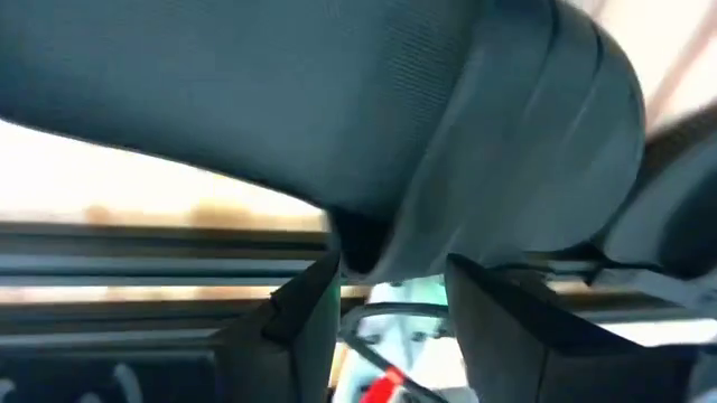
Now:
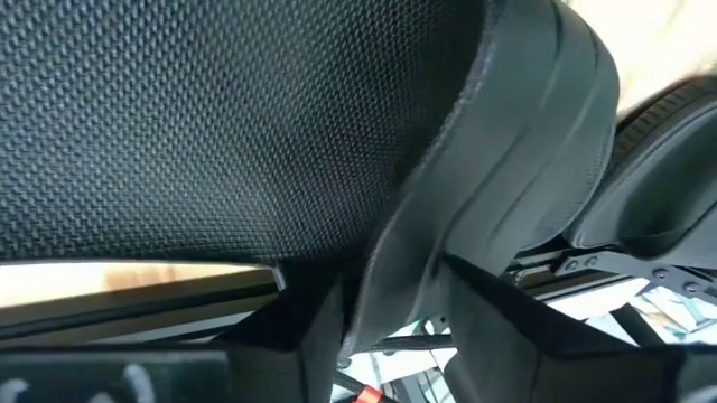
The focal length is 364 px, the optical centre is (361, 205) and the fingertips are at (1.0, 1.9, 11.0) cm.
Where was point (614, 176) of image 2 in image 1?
[646, 184]
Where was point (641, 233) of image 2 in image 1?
[687, 256]
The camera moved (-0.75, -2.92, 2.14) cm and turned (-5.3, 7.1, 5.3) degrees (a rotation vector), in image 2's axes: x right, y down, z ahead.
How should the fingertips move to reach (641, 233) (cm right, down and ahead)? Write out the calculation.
Same point in image 1: (687, 256)
Lens distortion: small
With the camera's turn undone = (687, 256) rotated by (5.3, -7.1, -5.3) degrees = (614, 194)
Parallax in y = 194 - 233 = -39 px
Pixels from centre = 194 - 205 = -11 px
Depth = (focal length * move down - pixels from centre * move ahead) / parallax = (364 * (-2.92) - (-11) * 2.14) / (-39) = (-1062.88 - (-23.54)) / (-39) = -1039.34 / (-39) = 26.6 cm
Right of the camera: about 20.7 cm
Down from the camera: about 2.1 cm
From the fingertips = (right, down, depth) - fingertips = (20.7, 2.1, 26.6) - (1.0, 1.9, 11.0) = (19.7, 0.2, 15.6) cm
Between the fingers? no
